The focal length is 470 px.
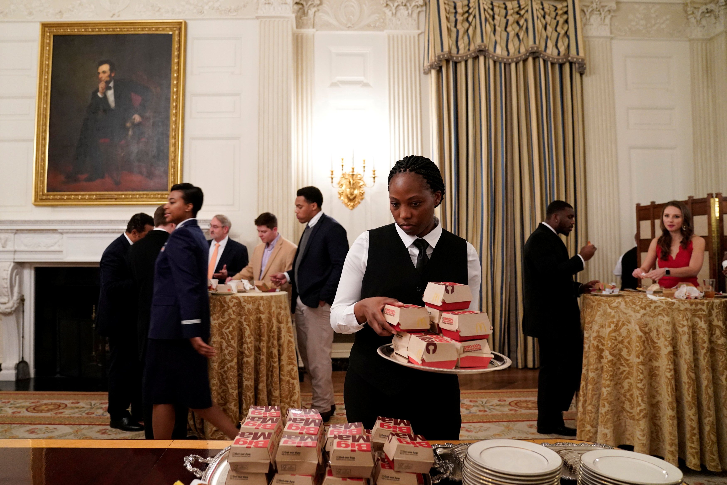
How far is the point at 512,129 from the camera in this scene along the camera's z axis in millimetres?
5887

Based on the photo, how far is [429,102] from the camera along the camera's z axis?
5957mm

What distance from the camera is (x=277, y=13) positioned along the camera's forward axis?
220 inches

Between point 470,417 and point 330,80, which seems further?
point 330,80

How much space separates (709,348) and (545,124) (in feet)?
12.3

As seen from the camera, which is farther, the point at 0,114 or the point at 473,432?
the point at 0,114

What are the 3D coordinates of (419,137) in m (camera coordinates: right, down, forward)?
(0.70, -1.32, 5.92)

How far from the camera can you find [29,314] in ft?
17.6

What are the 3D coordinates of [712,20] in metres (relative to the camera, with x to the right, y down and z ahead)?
(4.46, -2.84, 6.01)

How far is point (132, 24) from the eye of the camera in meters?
5.57

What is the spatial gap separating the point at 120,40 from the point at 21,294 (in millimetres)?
3160

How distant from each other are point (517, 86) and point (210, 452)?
582cm

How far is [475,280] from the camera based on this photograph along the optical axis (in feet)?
4.86

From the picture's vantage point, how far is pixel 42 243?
5277 millimetres

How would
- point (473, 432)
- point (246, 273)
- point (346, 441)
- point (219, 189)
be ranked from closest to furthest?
point (346, 441), point (473, 432), point (246, 273), point (219, 189)

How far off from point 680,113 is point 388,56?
3855mm

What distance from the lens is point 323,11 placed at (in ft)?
19.4

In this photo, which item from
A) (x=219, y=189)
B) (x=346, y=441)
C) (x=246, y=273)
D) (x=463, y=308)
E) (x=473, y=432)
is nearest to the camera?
(x=346, y=441)

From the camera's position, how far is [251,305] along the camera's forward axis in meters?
3.35

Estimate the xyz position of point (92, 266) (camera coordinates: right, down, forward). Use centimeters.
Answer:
(-315, 28, 545)

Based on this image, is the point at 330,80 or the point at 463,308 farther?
the point at 330,80

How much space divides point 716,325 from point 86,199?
6.04m

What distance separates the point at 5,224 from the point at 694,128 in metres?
8.39
